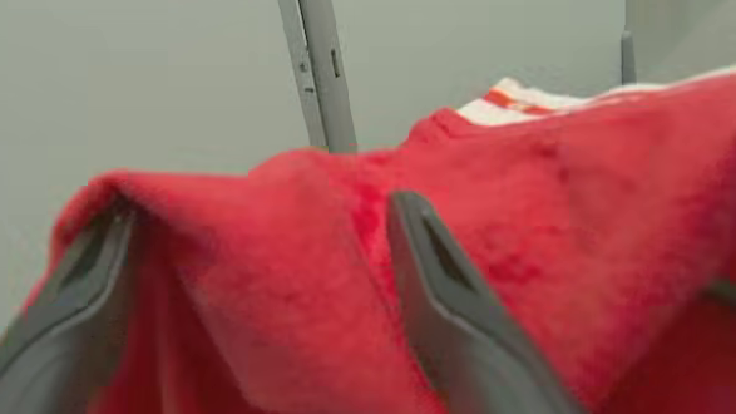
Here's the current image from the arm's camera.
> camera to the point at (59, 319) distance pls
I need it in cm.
Roughly 7.3 cm from the viewpoint.
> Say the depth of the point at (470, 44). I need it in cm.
Maybe 100.1 cm.
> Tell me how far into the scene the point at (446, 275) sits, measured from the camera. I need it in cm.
About 9.3 cm from the camera.
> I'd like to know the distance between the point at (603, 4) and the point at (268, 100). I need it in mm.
I'd say 955 mm.
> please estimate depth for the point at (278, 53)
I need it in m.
Roughly 0.694 m from the viewpoint.
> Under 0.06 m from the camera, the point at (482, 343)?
no
